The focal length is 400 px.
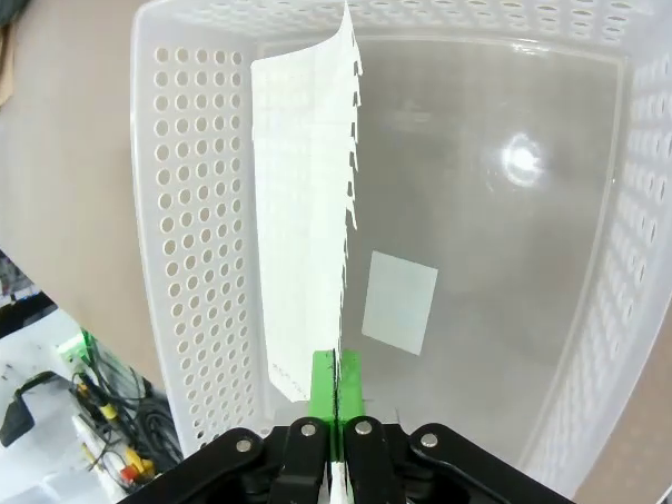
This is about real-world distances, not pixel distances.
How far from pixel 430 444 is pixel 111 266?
1.225 ft

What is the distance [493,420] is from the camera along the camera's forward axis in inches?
7.55

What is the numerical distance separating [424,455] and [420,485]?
0.41 inches

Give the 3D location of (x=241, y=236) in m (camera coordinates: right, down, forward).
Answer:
(-0.056, -0.009, 0.236)

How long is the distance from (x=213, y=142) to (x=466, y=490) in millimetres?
191

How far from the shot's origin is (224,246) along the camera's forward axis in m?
0.226

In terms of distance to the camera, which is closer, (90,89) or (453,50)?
(453,50)

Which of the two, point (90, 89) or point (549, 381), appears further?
point (90, 89)

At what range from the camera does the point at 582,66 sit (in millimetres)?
127

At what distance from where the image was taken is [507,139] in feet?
0.507

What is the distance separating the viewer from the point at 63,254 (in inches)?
17.30

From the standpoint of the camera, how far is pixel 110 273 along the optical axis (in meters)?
0.371

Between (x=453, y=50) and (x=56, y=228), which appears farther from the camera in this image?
(x=56, y=228)

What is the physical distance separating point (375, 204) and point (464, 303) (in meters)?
0.064

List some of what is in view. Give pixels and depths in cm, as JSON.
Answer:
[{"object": "small white label", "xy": [399, 304], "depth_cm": 20.3}, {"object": "paper", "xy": [305, 211], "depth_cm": 21.0}]

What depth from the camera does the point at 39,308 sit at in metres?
2.515

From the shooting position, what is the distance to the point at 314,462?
85 millimetres

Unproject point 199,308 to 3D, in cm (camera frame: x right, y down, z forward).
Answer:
(-7.8, 3.2, 22.2)
